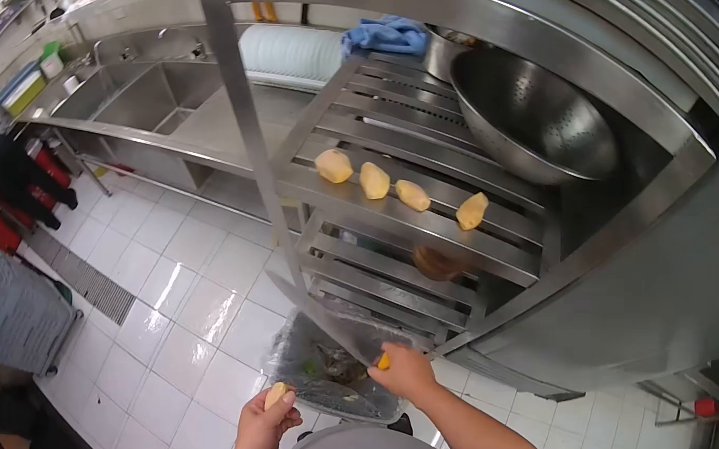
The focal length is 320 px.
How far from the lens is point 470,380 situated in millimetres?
1194

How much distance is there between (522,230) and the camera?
1.513 ft

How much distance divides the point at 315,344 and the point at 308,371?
0.151m

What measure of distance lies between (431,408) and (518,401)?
1.006m

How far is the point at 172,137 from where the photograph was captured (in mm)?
890

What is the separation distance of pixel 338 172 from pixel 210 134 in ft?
2.255

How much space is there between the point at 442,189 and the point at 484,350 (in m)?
0.566

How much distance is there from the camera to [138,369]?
3.764 feet

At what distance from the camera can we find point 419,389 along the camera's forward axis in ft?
1.536

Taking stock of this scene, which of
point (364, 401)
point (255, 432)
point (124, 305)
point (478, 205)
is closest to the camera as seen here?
point (255, 432)

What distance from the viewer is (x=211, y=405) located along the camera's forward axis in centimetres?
112.4

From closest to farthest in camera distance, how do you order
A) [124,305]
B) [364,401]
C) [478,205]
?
[478,205]
[364,401]
[124,305]

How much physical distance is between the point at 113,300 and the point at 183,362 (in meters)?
0.551

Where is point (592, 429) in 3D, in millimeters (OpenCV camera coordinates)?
(1064, 816, 918)

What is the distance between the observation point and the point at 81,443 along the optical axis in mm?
858

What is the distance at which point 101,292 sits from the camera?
4.260ft

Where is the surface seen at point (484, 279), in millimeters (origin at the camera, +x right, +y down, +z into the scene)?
(307, 124, 739)

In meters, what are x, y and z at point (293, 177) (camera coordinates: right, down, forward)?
(-0.098, -0.072, 0.475)

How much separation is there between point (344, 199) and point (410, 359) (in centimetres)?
29.0

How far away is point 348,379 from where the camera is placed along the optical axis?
1.115 m

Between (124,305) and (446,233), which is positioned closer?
(446,233)
